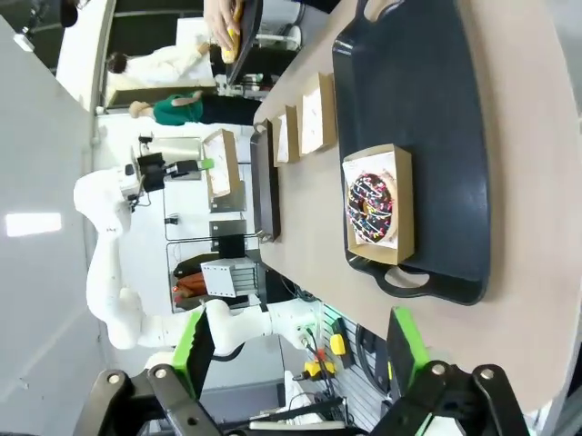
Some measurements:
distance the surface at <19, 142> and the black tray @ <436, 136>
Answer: Estimated: 310.8 centimeters.
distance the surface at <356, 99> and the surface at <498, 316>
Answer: Estimated: 38.5 centimeters.
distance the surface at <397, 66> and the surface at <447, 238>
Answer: Estimated: 23.4 centimeters.
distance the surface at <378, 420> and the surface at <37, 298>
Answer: Estimated: 294.5 centimeters.
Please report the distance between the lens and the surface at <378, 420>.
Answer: Close to 75.6 centimeters.
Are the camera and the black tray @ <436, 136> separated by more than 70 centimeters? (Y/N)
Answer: N.
